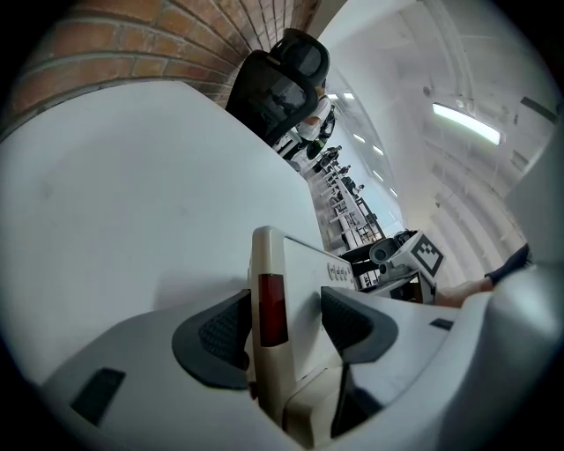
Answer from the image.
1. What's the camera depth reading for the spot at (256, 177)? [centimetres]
27
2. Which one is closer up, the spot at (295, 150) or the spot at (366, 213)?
spot at (295, 150)
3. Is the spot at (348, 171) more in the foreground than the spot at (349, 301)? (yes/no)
no
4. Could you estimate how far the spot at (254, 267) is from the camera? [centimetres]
8
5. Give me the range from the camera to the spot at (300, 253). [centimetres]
10
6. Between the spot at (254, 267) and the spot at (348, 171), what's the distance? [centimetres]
534
